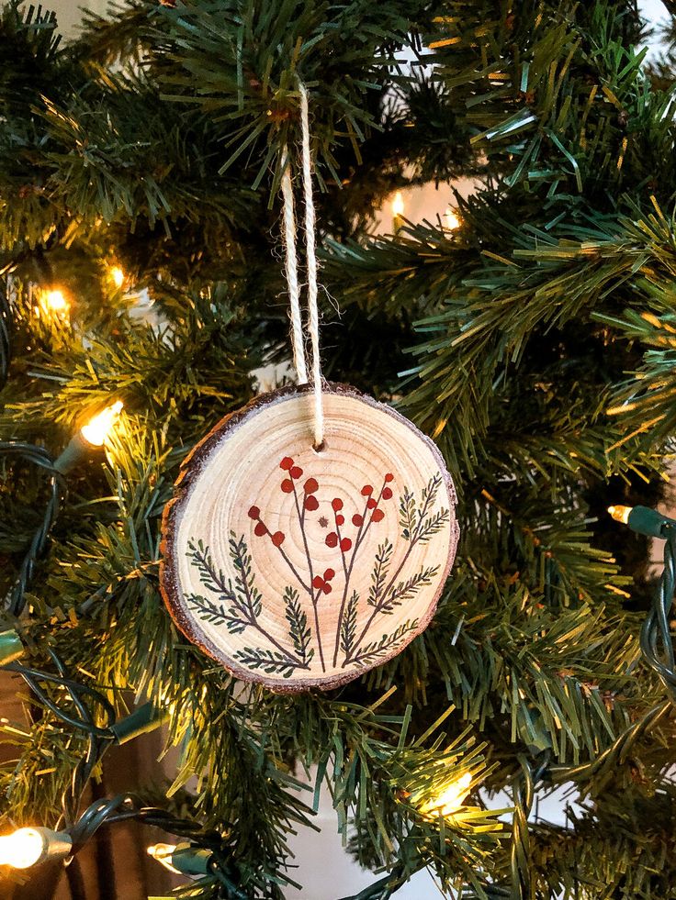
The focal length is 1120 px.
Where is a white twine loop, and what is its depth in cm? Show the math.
Location: (312, 274)
Edges: (298, 87), (315, 448)
Size in pixels = sqrt((315 - 298)^2 + (448 - 87)^2) = 361 px
True size: about 8.9 cm
Distance from the camera = focal length * true size / size in pixels = 1120 * 8.9 / 361 = 27.6 cm
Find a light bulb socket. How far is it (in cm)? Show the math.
Location: (139, 723)
Edges: (115, 735), (164, 710)
Size in pixels = sqrt((164 - 115)^2 + (735 - 710)^2) = 55 px
True size: about 1.6 cm
Distance from the camera = focal length * true size / size in pixels = 1120 * 1.6 / 55 = 32.6 cm
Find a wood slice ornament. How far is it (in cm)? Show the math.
Location: (307, 538)
Edges: (210, 654), (409, 423)
Size in pixels = sqrt((409 - 210)^2 + (654 - 423)^2) = 305 px
True size: about 8.0 cm
Distance from the camera = focal length * true size / size in pixels = 1120 * 8.0 / 305 = 29.4 cm
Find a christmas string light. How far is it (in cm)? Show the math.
Location: (89, 438)
Edges: (57, 471), (122, 403)
Size in pixels = sqrt((122 - 57)^2 + (471 - 403)^2) = 94 px
True size: about 3.0 cm
Distance from the camera = focal length * true size / size in pixels = 1120 * 3.0 / 94 = 35.7 cm
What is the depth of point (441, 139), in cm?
38.6
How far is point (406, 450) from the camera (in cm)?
30.2
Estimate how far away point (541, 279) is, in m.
0.299
